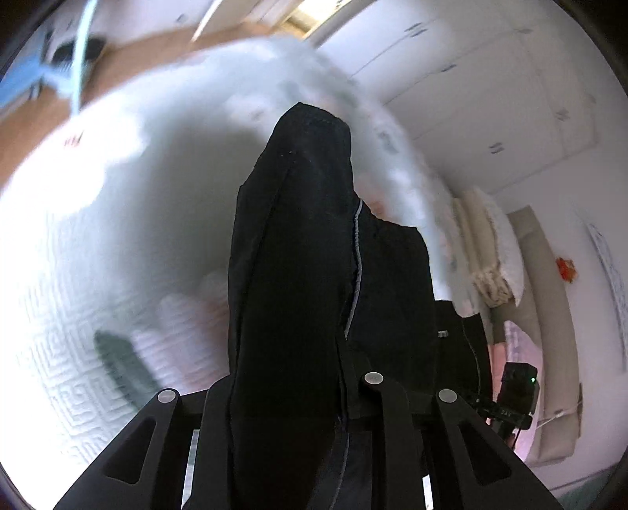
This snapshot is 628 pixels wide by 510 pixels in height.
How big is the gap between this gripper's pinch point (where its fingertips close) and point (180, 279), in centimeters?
16.2

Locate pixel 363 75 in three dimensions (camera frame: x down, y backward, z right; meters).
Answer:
(-1.512, -1.427, 0.423)

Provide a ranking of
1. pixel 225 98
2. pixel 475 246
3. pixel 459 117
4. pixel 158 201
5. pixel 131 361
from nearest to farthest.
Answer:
1. pixel 131 361
2. pixel 158 201
3. pixel 225 98
4. pixel 475 246
5. pixel 459 117

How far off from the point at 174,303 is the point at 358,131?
71.9 centimetres

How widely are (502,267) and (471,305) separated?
25.3cm

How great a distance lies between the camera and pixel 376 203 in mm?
557

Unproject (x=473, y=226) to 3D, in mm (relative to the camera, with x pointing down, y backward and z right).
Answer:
(-240, -1152, 940)

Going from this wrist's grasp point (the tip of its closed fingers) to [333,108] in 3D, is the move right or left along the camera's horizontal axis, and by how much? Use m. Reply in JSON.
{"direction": "right", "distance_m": 0.071}

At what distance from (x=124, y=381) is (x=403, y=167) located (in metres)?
1.019

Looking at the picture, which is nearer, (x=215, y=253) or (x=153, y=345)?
(x=153, y=345)

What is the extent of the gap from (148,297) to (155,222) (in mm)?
81

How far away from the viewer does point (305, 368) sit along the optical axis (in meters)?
0.082

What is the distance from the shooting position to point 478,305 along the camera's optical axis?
1.105m

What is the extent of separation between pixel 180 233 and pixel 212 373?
150mm

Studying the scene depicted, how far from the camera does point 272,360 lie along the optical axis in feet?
0.262

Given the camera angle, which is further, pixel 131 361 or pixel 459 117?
pixel 459 117

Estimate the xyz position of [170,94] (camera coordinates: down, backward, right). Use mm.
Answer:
(-276, -264, -221)

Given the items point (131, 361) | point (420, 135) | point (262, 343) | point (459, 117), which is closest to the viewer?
point (262, 343)

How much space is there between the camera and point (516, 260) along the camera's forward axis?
3.361 feet

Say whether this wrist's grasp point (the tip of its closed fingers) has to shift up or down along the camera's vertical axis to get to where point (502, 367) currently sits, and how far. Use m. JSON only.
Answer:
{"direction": "down", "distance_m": 0.385}

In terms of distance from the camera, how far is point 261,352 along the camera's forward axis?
80 mm

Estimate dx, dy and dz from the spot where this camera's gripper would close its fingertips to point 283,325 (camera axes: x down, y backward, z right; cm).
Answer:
(-1.4, 4.3, -0.9)

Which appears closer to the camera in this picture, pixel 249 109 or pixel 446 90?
pixel 249 109

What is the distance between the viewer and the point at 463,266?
105.8 centimetres

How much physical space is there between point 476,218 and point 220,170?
1.400 metres

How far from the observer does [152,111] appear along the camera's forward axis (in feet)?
0.785

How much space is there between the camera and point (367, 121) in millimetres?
783
